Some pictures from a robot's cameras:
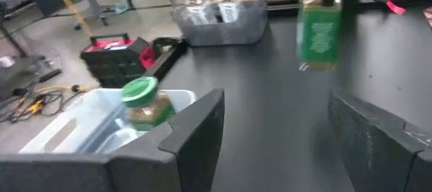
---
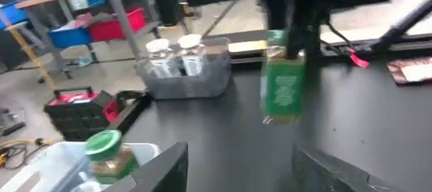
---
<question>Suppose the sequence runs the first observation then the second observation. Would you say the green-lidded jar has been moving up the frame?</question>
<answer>no</answer>
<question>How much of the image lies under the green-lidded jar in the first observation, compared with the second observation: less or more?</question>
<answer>more</answer>
